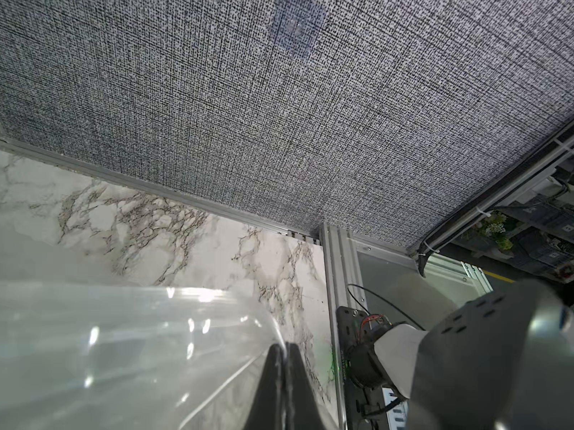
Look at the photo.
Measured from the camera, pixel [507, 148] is 18.8 inches away.
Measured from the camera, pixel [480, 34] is 13.9 inches away.
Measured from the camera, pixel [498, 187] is 20.4 inches away.
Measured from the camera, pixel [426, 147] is 18.8 inches away.
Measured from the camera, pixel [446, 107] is 16.7 inches away.
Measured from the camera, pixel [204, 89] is 15.9 inches away.
